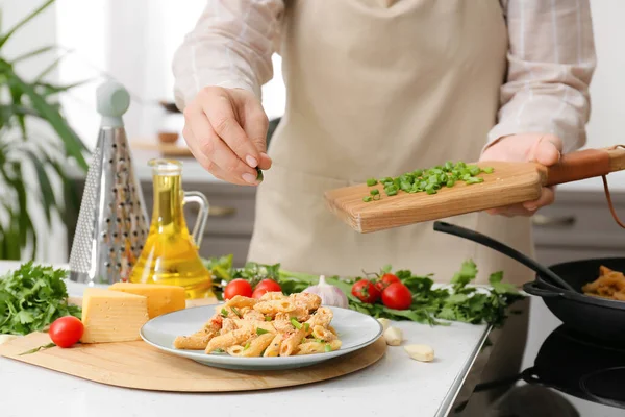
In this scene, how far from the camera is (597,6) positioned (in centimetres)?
328

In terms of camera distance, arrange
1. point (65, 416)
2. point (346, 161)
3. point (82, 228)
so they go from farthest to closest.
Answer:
point (346, 161) → point (82, 228) → point (65, 416)

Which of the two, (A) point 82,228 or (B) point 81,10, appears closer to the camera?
(A) point 82,228

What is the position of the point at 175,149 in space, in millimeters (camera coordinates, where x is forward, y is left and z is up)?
(3438, 566, 243)

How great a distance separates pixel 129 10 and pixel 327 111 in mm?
2193

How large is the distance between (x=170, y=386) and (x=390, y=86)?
37.3 inches

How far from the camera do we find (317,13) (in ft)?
5.65

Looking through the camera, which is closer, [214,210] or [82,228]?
[82,228]

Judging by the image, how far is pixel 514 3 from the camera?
168cm

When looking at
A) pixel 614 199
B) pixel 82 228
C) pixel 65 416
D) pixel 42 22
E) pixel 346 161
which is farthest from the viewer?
pixel 42 22

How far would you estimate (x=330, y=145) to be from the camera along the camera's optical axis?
1787 millimetres

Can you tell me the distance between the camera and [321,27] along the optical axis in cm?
172

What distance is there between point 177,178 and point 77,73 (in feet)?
8.55

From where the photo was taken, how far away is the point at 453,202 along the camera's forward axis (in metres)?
1.16

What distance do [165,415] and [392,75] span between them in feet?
3.32

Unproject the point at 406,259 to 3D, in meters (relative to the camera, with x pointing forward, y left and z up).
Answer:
(1.76, -0.20, -0.11)

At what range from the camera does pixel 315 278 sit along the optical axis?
1.42 metres

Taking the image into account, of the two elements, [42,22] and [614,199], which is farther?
[42,22]

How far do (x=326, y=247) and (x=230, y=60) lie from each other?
49cm

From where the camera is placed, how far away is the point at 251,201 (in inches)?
129

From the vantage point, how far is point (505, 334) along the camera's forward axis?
3.98 feet

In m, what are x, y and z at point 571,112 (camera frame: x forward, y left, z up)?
(1.60, -0.50, 0.19)

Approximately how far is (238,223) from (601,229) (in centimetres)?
137
